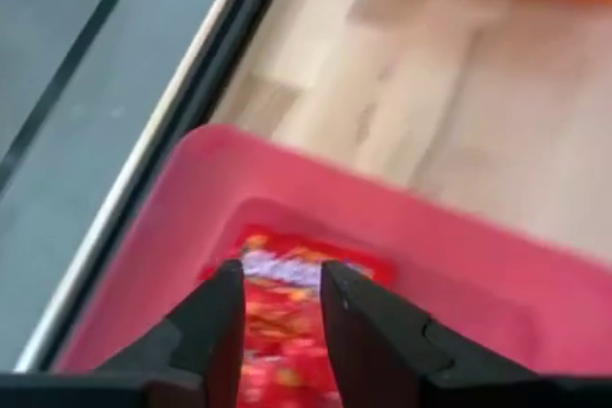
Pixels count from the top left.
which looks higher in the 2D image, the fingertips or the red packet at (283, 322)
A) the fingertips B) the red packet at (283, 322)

A) the fingertips

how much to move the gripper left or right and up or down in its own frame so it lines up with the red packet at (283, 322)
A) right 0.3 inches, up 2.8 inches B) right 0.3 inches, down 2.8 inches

B) right 0.3 inches, down 2.8 inches

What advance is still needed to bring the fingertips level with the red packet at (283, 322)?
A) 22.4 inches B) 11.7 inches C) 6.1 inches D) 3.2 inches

D) 3.2 inches

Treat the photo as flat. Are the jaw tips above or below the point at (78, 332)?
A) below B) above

B) above

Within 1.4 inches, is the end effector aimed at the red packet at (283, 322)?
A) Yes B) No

B) No

